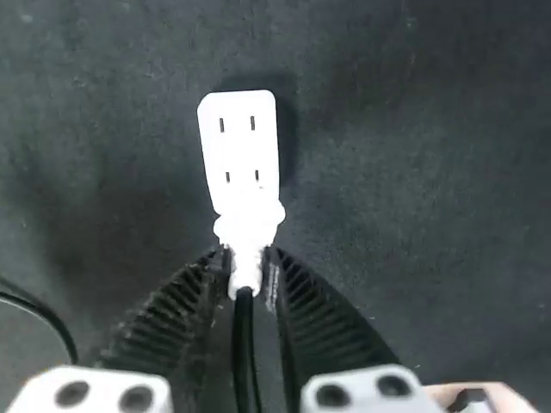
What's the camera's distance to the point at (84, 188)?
0.188 meters
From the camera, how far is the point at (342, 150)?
0.175 meters
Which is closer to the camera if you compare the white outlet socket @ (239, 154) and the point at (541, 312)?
the white outlet socket @ (239, 154)
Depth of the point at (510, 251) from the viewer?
0.200 meters
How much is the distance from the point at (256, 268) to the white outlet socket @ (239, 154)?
0.047 meters
